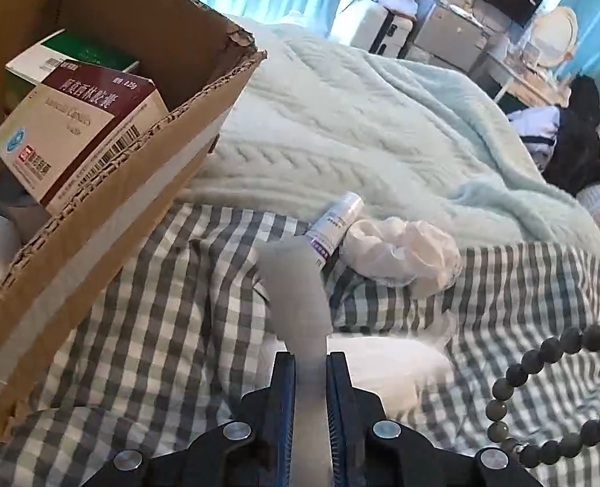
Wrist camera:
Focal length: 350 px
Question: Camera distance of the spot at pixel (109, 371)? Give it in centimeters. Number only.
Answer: 19.5

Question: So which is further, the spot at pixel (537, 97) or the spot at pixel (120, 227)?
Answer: spot at pixel (537, 97)

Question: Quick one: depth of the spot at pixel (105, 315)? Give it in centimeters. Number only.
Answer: 21.7

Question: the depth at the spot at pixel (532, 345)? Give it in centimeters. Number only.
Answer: 28.3

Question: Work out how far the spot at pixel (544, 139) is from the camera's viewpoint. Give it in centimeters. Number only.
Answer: 140.6

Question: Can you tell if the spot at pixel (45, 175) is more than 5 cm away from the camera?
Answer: Yes.

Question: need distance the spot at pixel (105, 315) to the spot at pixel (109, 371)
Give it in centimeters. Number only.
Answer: 4.1

